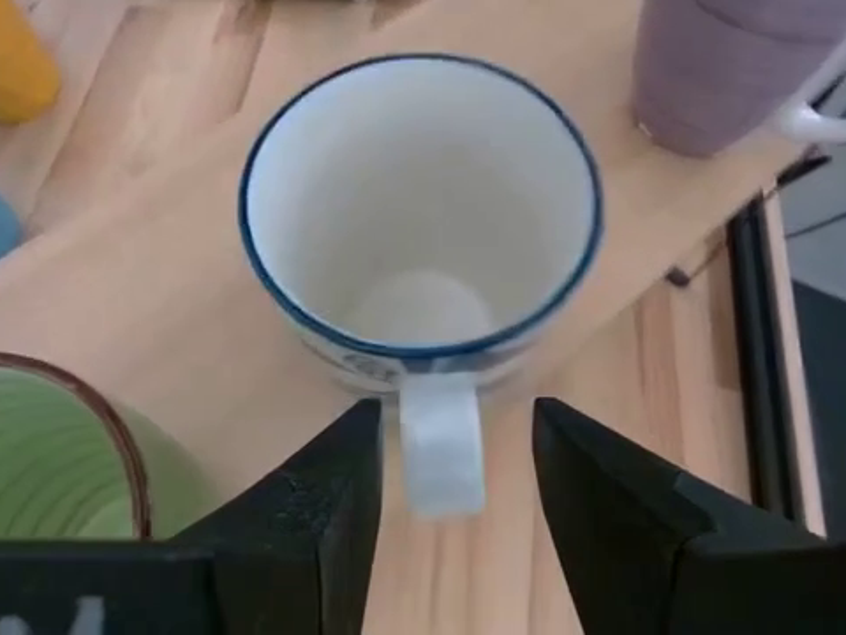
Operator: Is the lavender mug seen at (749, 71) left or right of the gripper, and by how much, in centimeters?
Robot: 11.4 to the right
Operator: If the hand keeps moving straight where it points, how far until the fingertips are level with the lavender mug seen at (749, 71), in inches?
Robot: 5.2
